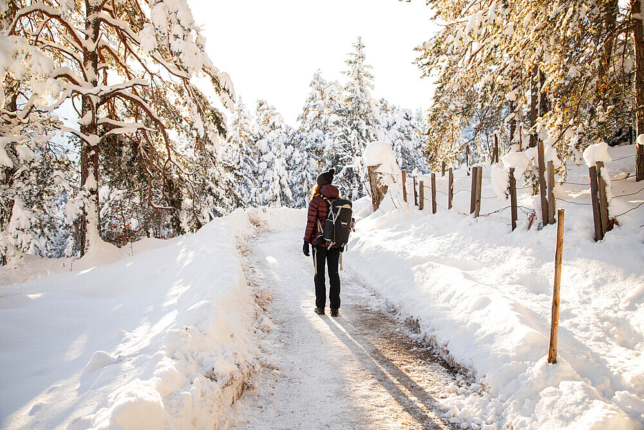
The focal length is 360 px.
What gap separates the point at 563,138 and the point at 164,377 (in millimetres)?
7539

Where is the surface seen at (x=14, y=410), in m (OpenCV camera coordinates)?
(-2.38, 1.51, 2.81)

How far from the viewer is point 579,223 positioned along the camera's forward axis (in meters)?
6.08

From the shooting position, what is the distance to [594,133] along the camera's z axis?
24.8 ft

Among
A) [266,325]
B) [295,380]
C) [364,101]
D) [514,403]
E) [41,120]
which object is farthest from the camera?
[364,101]

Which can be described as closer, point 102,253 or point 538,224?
point 538,224

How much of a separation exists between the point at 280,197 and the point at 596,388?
102ft

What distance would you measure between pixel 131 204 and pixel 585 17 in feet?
51.2

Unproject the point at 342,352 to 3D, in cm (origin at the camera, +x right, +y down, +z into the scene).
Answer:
(27, 176, 466)

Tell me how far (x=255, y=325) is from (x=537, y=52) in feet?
21.8

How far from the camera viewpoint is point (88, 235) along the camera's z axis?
11.3 m

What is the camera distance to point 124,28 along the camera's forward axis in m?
10.9

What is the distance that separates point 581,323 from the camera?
172 inches

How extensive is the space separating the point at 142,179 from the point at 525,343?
12.8 m

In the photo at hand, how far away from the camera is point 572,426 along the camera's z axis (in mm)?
2762

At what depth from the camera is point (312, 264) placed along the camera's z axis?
1013 centimetres

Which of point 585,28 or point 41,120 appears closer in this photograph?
point 585,28

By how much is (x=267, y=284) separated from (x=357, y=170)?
62.9ft

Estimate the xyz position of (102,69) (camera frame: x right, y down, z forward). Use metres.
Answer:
(-7.36, -4.87, 12.14)

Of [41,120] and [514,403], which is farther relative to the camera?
[41,120]

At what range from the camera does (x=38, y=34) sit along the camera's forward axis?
960cm

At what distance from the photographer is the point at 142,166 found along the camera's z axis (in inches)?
496

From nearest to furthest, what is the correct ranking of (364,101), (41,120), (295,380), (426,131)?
1. (295,380)
2. (41,120)
3. (426,131)
4. (364,101)
